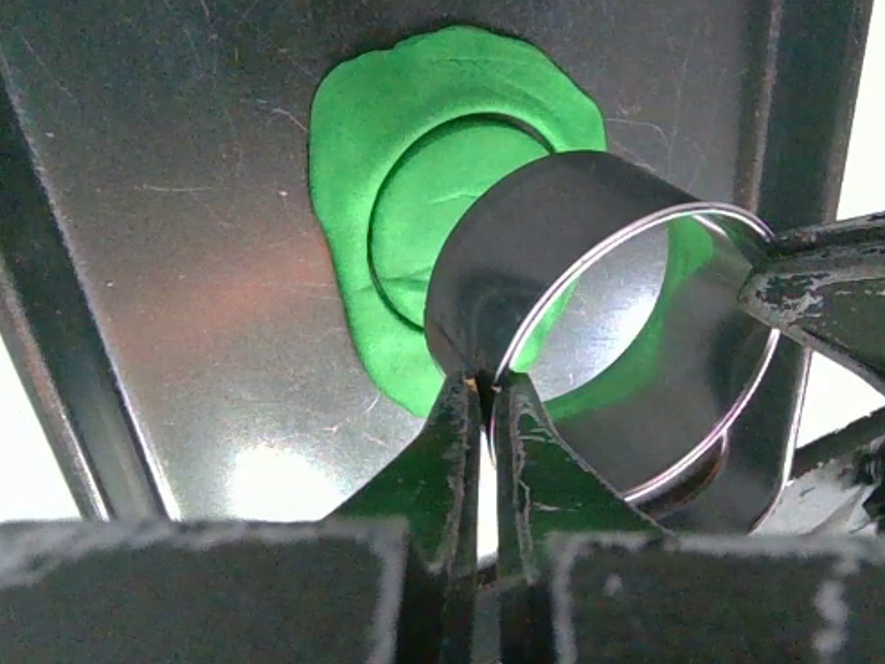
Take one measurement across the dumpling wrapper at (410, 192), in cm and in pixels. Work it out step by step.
Actual size ≈ 8.4 cm
Edge pixels: (342, 294), (514, 39)
Size in the image = √((514 - 342)² + (294 - 39)²) = 308 px
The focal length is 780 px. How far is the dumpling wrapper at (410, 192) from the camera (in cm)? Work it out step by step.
Depth = focal length × actual size / size in the image = 780 × 8.4 / 308 = 21.3 cm
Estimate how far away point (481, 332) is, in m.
0.141
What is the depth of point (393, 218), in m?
0.211
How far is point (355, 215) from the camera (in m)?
0.206
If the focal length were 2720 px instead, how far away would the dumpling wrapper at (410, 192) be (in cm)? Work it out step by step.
Depth = focal length × actual size / size in the image = 2720 × 8.4 / 308 = 74.2 cm
